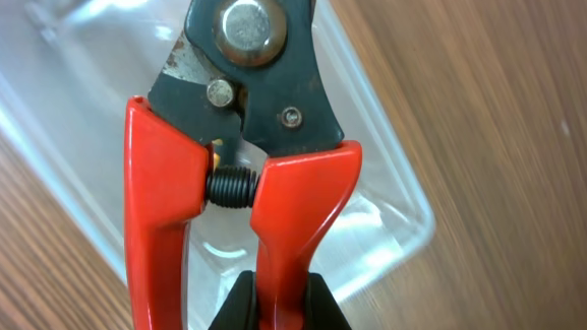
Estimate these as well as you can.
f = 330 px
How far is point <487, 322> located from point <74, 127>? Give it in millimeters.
443 millimeters

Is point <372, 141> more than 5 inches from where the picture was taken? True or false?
True

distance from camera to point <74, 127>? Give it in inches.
10.5 inches

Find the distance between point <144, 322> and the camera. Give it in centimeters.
7.3 centimeters

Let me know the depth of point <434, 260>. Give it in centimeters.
33.1 centimeters

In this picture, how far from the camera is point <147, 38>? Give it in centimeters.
26.2 centimeters

